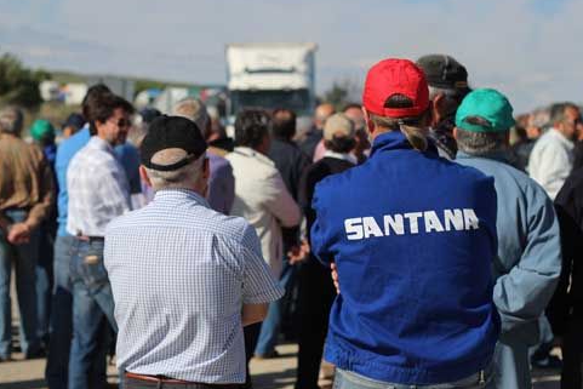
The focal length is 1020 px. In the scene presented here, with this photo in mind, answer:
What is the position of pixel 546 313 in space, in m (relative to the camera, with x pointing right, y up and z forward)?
(1.18, -0.55, 4.74)

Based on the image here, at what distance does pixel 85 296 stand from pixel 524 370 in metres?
3.19

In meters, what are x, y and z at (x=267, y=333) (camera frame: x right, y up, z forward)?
(-0.22, -1.29, 9.38)

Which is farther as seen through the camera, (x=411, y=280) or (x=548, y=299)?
(x=548, y=299)

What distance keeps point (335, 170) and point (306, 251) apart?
829 millimetres

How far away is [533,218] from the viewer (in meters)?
4.34

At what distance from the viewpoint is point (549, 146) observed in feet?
34.0

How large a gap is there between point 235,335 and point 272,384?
4.70 m

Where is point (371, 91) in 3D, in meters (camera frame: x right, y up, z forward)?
(0.28, 0.36, 3.54)

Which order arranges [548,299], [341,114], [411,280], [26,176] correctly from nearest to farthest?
[411,280] < [548,299] < [341,114] < [26,176]

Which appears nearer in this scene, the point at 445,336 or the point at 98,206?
the point at 445,336

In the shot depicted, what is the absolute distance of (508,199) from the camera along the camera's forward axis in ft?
14.3

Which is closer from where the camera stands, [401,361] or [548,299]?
[401,361]

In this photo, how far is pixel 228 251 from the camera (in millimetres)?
3689

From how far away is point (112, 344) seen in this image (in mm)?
9009

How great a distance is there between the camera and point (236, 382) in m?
3.75

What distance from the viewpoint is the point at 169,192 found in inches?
150

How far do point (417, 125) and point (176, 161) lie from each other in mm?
921

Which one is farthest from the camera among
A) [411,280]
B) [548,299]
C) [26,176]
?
[26,176]

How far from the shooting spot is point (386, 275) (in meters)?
3.32

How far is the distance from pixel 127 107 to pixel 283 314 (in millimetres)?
3998

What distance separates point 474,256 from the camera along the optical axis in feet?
11.0

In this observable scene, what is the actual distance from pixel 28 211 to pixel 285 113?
101 inches
